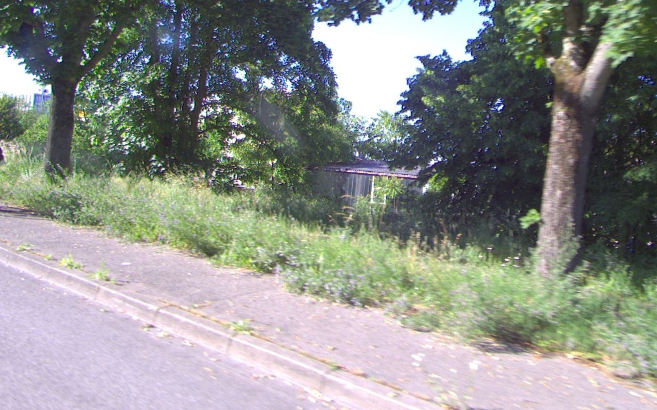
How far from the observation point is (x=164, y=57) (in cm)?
1948

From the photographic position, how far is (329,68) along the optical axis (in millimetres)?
16652

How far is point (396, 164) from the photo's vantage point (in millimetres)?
13204

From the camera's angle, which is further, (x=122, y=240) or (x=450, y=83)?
(x=450, y=83)

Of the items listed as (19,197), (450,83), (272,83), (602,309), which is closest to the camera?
(602,309)

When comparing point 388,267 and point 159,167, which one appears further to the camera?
point 159,167

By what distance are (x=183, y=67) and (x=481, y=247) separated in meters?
14.9

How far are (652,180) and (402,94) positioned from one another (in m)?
8.53

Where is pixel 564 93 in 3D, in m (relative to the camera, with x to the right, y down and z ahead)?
(2.80, -1.27, 5.65)

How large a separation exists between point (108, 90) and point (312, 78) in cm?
644

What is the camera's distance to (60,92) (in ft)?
41.3

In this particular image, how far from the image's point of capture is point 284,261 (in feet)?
22.2

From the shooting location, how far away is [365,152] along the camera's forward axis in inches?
1853

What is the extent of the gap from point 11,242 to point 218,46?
11.4m

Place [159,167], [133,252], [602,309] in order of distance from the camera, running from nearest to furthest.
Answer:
1. [602,309]
2. [133,252]
3. [159,167]

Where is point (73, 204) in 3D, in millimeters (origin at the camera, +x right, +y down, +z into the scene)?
(-4624, -29, 9864)

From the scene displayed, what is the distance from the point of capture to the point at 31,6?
10.1m

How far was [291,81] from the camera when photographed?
61.7 feet

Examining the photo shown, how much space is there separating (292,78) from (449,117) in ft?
16.9

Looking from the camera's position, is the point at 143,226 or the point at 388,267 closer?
the point at 388,267

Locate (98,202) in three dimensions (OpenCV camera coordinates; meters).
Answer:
(-3.87, -0.05, 9.12)

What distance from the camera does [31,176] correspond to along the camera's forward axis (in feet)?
42.0

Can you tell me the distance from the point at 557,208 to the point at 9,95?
3502 inches
